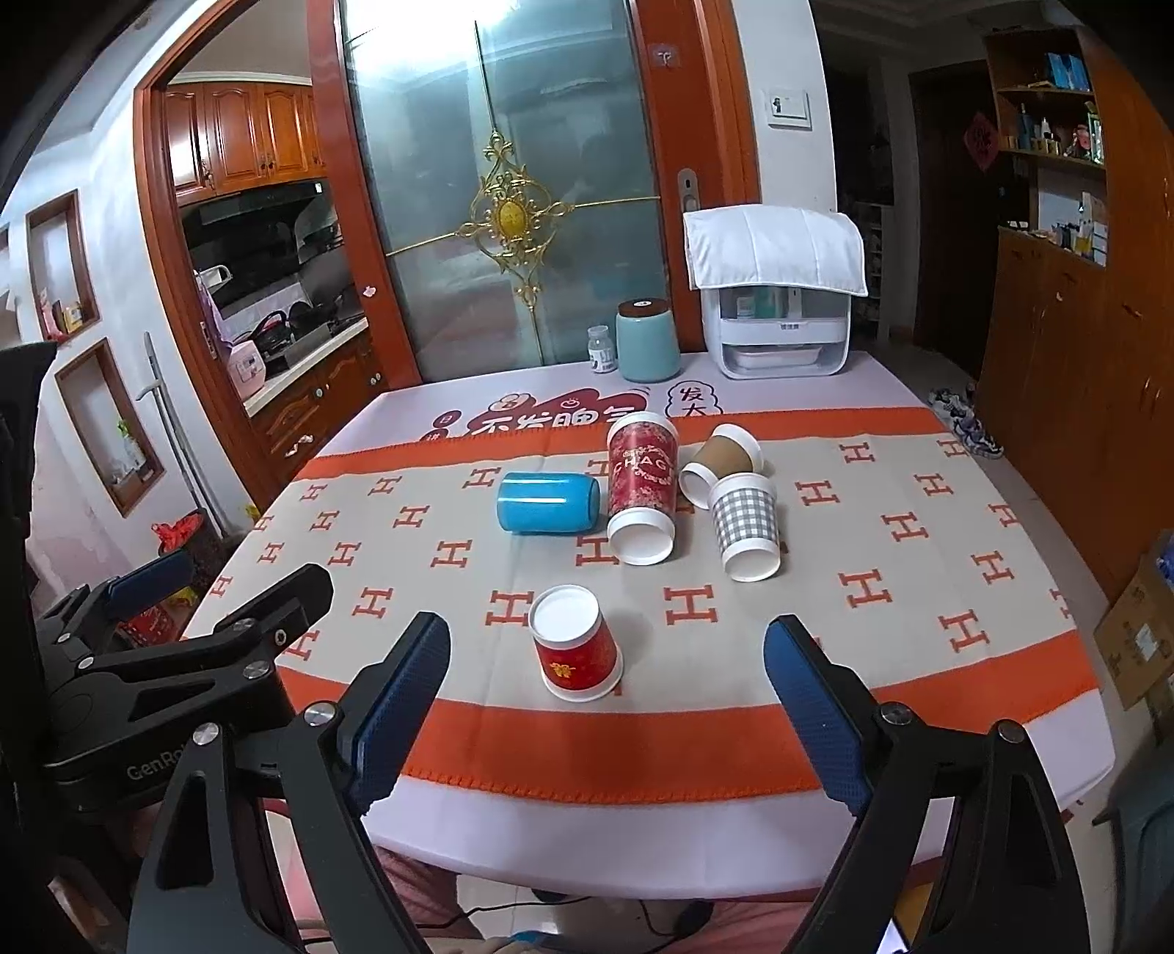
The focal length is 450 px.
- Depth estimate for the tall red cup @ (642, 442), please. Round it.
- 49 centimeters
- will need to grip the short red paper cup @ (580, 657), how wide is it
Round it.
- 6 centimeters
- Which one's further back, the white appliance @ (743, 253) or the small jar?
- the small jar
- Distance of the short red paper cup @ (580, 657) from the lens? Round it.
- 32 centimeters
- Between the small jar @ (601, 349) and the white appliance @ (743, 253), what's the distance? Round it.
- 34 centimeters
